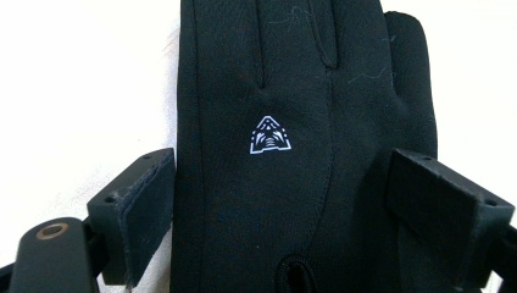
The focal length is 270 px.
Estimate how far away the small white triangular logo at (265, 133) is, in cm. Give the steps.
Actual span ≈ 1.2 cm
Edge pixels: (252, 136), (286, 131)
Apparent span = √((286 − 252)² + (136 − 131)²) = 34 px
Depth = focal length × actual span / apparent span = 270 × 1.2 / 34 = 9.5 cm
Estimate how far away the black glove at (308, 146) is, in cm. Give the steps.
Actual span ≈ 9.6 cm
Edge pixels: (178, 146), (435, 146)
Apparent span = 435 − 178 = 257 px
Depth = focal length × actual span / apparent span = 270 × 9.6 / 257 = 10.1 cm
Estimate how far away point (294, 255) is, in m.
0.09
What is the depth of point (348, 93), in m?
0.10
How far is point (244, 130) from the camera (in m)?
0.10
